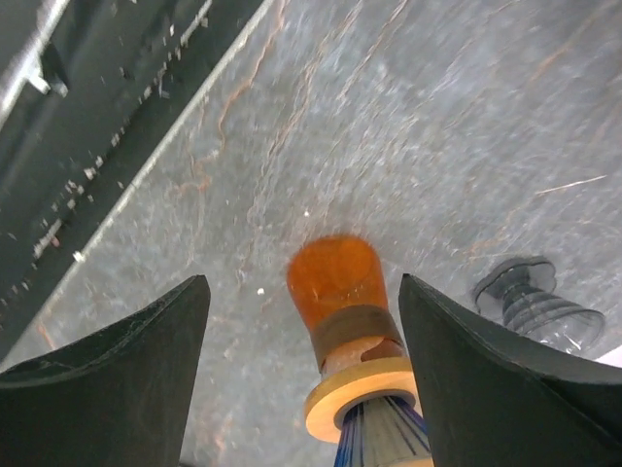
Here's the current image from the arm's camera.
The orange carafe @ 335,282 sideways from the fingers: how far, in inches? 1.0 right
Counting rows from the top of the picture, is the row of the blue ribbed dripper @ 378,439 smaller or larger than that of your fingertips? larger
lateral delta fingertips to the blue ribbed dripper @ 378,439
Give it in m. 0.044 right
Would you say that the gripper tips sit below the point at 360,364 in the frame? no
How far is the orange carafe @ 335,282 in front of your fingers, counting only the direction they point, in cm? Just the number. 10.9
